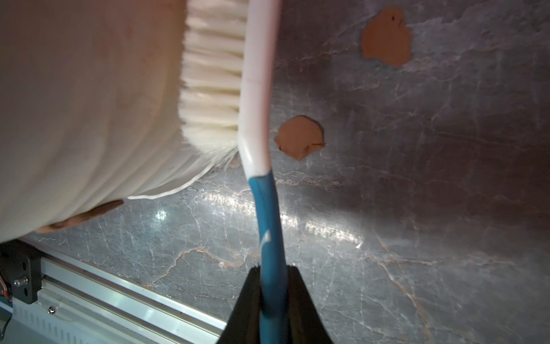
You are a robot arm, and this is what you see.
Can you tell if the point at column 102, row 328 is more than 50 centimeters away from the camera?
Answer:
no
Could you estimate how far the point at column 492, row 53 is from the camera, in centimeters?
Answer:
11.6 centimeters
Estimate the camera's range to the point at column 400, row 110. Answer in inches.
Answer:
5.2 inches
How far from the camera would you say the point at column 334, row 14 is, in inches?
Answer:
5.2 inches
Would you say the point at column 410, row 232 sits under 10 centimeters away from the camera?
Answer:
no
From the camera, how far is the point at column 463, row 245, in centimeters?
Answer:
13.3 centimeters
